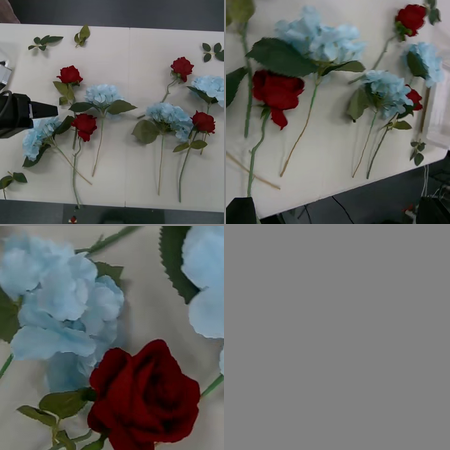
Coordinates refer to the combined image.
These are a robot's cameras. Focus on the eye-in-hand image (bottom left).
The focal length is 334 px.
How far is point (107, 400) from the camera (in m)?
0.236
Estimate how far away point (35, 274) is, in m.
0.260
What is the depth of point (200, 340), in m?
0.285
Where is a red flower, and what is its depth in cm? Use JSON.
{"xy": [143, 401], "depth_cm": 23.0}
